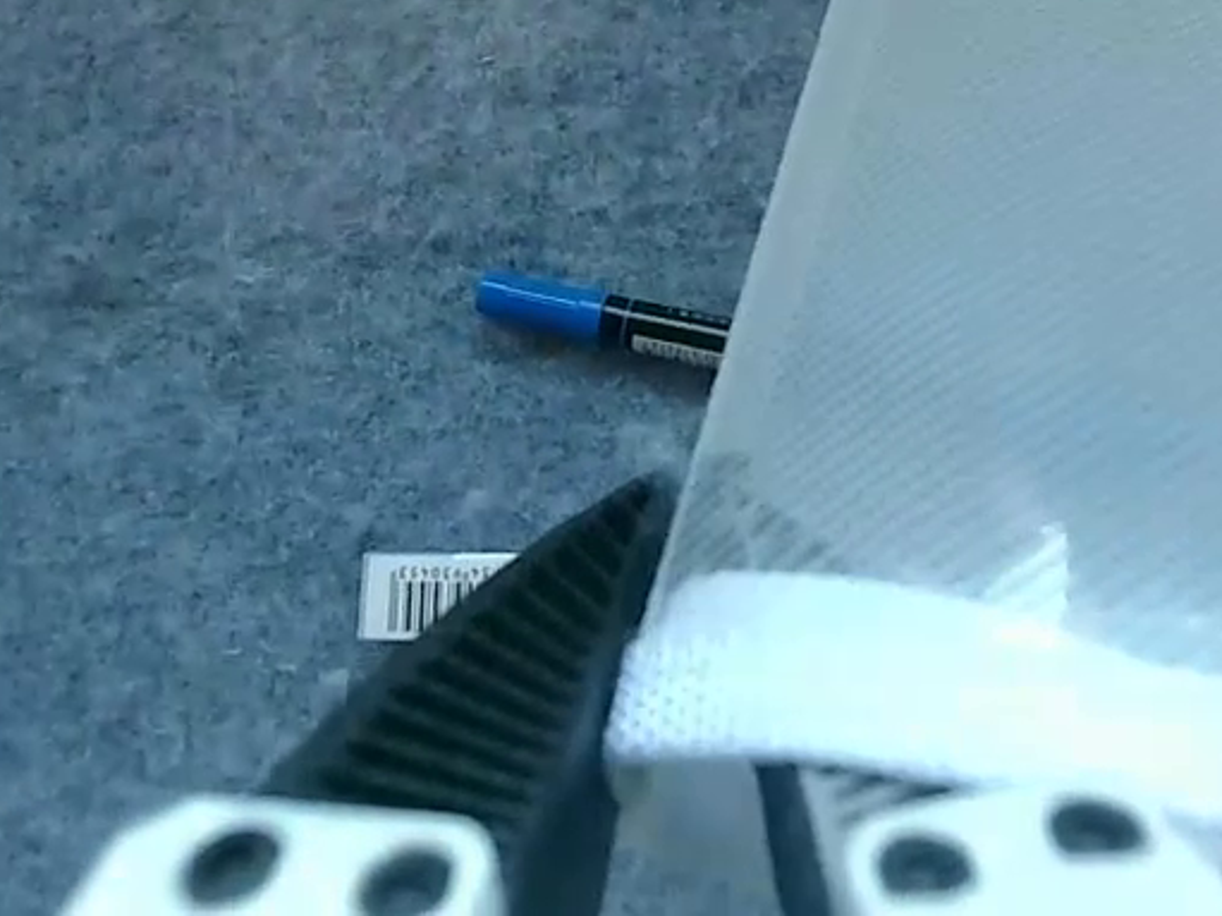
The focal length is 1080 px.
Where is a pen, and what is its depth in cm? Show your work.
Location: (594, 316)
Endpoints: (478, 289), (722, 345)
Span in the image = √((722 − 478)² + (345 − 289)²) = 250 px
Actual span ≈ 4.9 cm
Depth = focal length × actual span / span in the image = 1080 × 4.9 / 250 = 21.2 cm
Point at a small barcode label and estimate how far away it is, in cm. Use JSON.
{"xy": [407, 587], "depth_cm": 20.6}
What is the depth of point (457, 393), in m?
0.215
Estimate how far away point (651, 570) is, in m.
0.116
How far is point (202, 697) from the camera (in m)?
0.207
